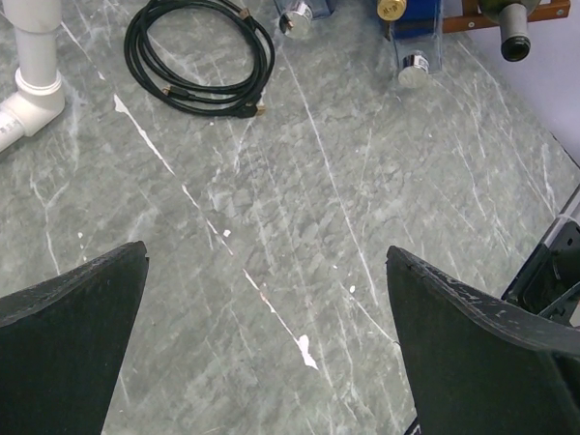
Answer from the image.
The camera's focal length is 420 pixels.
what's the camera-frame offset from the silver cap seen at (296, 18) to the wine rack seen at (552, 10) (left/right, up/down, forward/back)? (Unit: meters) Use signs: + is left and up and forward.
=> -0.332, +0.053, +0.089
From this view, does the silver cap seen at (296, 18) appear narrower than 0.06 m?
=> Yep
